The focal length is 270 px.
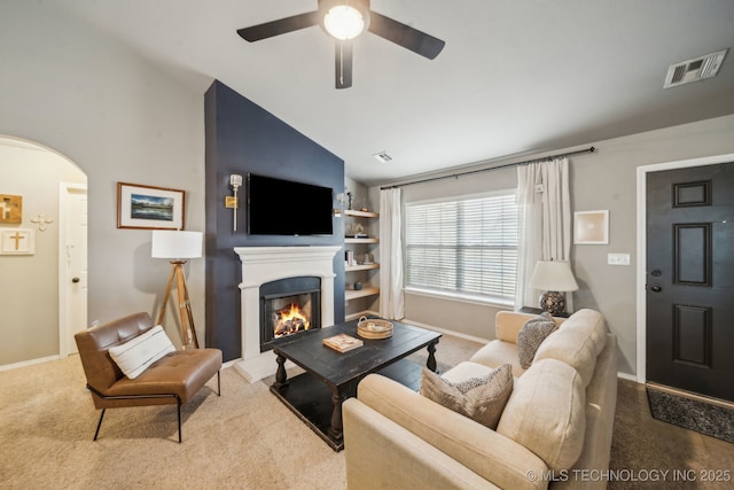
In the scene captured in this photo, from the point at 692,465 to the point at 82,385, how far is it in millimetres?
4783

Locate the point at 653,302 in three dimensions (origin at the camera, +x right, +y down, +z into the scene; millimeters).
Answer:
(2722, 545, 2592)

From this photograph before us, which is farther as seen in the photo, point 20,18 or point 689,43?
point 20,18

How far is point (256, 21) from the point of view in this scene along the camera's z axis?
2.20m

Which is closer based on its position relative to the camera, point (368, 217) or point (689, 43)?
point (689, 43)

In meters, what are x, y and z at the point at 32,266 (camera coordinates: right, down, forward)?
(-3.62, 0.24, 2.95)

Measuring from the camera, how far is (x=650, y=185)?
2.58 m

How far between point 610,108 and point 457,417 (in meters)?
2.91

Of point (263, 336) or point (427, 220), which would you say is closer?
point (263, 336)

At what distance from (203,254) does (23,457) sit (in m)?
1.90

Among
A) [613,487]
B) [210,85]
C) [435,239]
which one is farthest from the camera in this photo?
[435,239]

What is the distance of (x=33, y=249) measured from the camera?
2.94 meters

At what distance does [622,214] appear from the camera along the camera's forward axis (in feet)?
8.97

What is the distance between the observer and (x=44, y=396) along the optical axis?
7.77ft

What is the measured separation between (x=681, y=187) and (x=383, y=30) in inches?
117

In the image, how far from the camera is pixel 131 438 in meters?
1.89

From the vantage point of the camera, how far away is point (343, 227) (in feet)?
13.9

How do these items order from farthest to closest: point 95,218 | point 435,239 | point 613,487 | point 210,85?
1. point 435,239
2. point 210,85
3. point 95,218
4. point 613,487

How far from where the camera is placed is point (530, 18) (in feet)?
5.82

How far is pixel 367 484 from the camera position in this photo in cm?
117

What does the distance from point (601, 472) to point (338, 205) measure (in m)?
3.66

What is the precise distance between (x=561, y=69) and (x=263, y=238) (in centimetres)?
325

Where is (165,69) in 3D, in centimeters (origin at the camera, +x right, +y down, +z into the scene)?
(-214, -187, 290)
